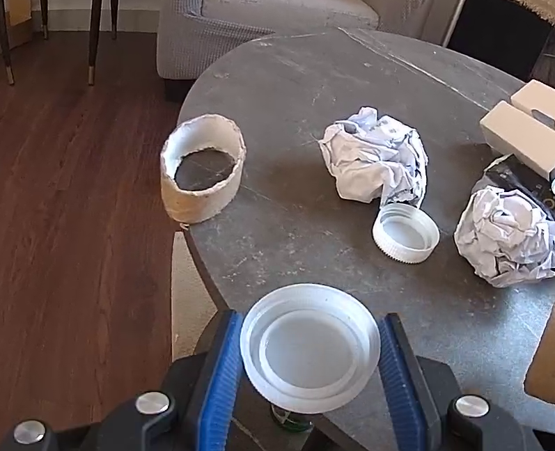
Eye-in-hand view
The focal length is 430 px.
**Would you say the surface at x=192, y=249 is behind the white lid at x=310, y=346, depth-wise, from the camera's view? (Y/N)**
Y

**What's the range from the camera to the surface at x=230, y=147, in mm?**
The surface at x=230, y=147 sits about 207 mm away.

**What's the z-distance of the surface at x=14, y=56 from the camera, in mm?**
The surface at x=14, y=56 sits about 1292 mm away.

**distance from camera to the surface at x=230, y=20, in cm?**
97.7 cm from the camera.

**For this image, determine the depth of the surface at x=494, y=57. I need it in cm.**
The depth is 147.9 cm.

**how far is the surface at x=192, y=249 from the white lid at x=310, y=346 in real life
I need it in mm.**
77 mm

